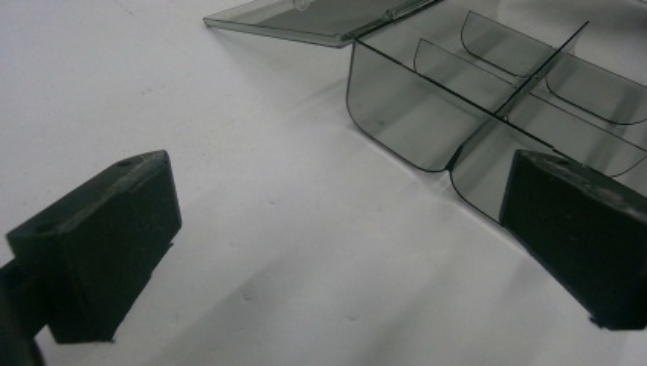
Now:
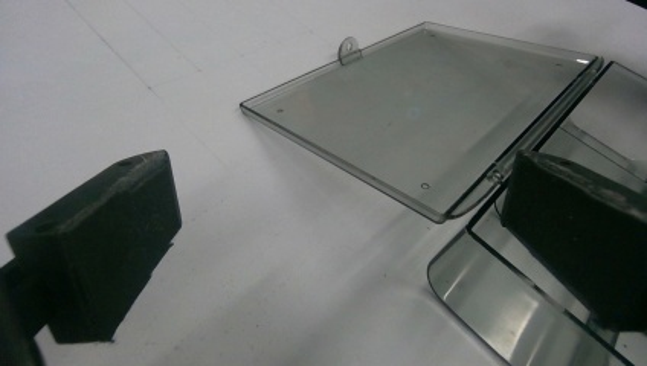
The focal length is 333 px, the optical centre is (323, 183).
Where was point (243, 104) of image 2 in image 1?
[206, 17]
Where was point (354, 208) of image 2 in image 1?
[295, 79]
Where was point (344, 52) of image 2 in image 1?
out of view
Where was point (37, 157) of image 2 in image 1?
[41, 54]
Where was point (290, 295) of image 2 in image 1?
[236, 128]
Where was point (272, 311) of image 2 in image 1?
[221, 137]
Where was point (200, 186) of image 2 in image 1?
[169, 69]
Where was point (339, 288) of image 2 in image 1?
[277, 125]
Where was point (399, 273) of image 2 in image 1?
[329, 117]
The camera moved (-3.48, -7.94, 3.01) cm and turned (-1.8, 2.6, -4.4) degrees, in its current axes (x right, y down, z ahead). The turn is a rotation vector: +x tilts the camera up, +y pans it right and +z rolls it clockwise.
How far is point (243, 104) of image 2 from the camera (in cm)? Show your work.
In image 1: (206, 17)
Lens distortion: small
With the camera's turn undone = (206, 17) rotated by (1.8, -2.6, 4.4) degrees = (201, -9)
Disparity in y = -9 − 104 = -113 px
Pixels from centre = -9 − 183 = -192 px
Depth = (focal length × move down − pixels from centre × move ahead) ÷ disparity = (333 × (-7.94) − (-192) × 3.01) ÷ (-113) = (-2644.02 − (-577.92)) ÷ (-113) = -2066.1 ÷ (-113) = 18.3 cm
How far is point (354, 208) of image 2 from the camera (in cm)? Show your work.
In image 1: (295, 79)
Lens distortion: small
With the camera's turn undone = (295, 79) rotated by (1.8, -2.6, 4.4) degrees = (288, 64)
Disparity in y = 64 − 208 = -144 px
Pixels from centre = 64 − 183 = -119 px
Depth = (focal length × move down − pixels from centre × move ahead) ÷ disparity = (333 × (-7.94) − (-119) × 3.01) ÷ (-144) = (-2644.02 − (-358.19)) ÷ (-144) = -2285.83 ÷ (-144) = 15.9 cm
